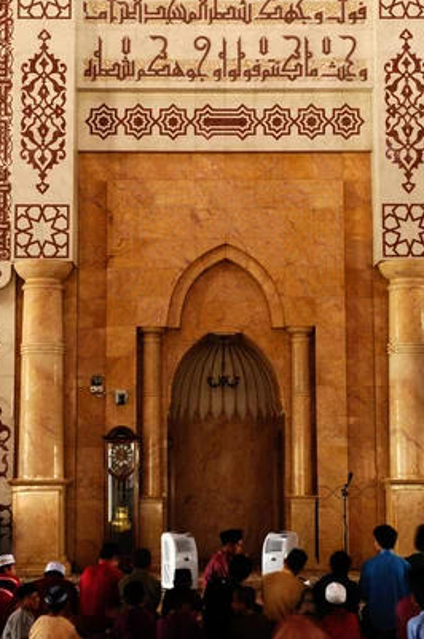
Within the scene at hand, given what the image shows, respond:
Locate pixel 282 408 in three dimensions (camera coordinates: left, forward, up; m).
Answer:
(-0.68, 12.05, -0.86)

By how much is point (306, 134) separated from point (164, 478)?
3.56 meters

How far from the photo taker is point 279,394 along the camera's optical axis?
1211 centimetres

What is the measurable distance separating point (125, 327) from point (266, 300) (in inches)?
54.1

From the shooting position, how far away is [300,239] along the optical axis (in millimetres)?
11963

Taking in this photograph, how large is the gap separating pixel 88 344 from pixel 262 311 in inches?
66.4

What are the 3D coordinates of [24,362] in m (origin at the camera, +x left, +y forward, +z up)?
(1.72, 11.54, -0.39)

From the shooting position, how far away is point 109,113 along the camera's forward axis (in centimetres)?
1205

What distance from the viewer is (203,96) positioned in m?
12.0

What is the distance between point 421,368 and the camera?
452 inches

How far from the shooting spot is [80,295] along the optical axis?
11934 mm

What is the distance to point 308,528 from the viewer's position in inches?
458

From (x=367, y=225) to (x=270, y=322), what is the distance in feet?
4.35

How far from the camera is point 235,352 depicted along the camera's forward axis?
12692mm

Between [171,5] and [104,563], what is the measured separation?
6160 mm

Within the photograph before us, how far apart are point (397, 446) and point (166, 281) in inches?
104

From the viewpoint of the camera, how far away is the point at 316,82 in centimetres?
1199

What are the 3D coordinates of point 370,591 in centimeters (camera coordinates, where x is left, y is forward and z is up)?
(-96, 758, -164)
